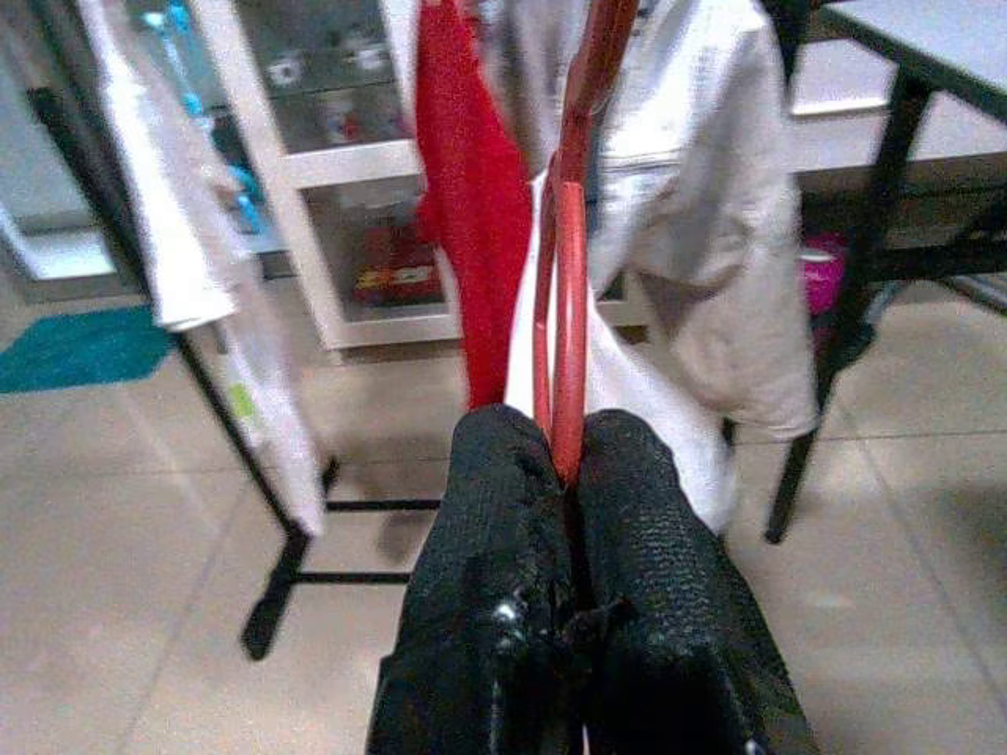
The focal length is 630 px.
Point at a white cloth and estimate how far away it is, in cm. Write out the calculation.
Position in the image: (205, 276)
Endpoints: (151, 283), (247, 251)
Size in the image = √((247 - 151)² + (283 - 251)²) = 101 px
Physical size ≈ 8.0 cm
Distance from the camera = focal length × physical size / size in the image = 630 × 8.0 / 101 = 49.9 cm
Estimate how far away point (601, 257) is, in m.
0.48
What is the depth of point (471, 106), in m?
0.44
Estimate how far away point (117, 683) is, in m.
0.88
